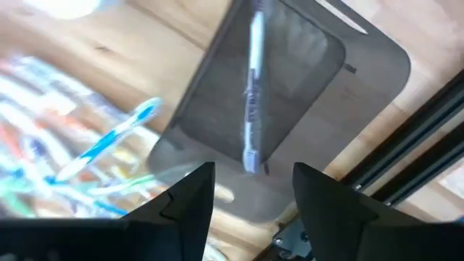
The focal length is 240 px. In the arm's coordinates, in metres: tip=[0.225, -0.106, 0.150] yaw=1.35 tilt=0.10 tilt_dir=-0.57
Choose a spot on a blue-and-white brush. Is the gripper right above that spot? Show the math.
Blue-and-white brush: at (251, 94)
Where the gripper would land: (247, 83)
Error right in the picture ≈ 0.004 m
Error up in the picture ≈ -0.012 m
Picture right, in the arm's axes = (cos(yaw), sin(yaw)) = (cos(1.35), sin(1.35)) = (0.219, 0.976)
Picture up, in the arm's axes = (-sin(yaw), cos(yaw)) = (-0.976, 0.219)
Move = error right * picture right + error up * picture up = 0.004 * (0.219, 0.976) + (-0.012) * (-0.976, 0.219) = (0.013, 0.001) m
Target = tip + move = (0.225, -0.106) + (0.013, 0.001) = (0.238, -0.105) m
Length of the move = sqrt(0.013^2 + 0.001^2) = 0.013 m
Lined up (within 0.02 m)? 0.013 < 0.02, so yes
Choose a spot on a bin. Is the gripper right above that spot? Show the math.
Bin: at (291, 80)
Where the gripper would land: (247, 83)
Error right in the picture ≈ 0.045 m
Error up in the picture ≈ 0.005 m
Picture right, in the arm's axes = (cos(yaw), sin(yaw)) = (cos(1.35), sin(1.35)) = (0.219, 0.976)
Picture up, in the arm's axes = (-sin(yaw), cos(yaw)) = (-0.976, 0.219)
Move = error right * picture right + error up * picture up = 0.045 * (0.219, 0.976) + 0.005 * (-0.976, 0.219) = (0.005, 0.045) m
Target = tip + move = (0.225, -0.106) + (0.005, 0.045) = (0.230, -0.061) m
Length of the move = sqrt(0.005^2 + 0.045^2) = 0.045 m
Lined up (within 0.02 m)? 0.045 >= 0.02, so no
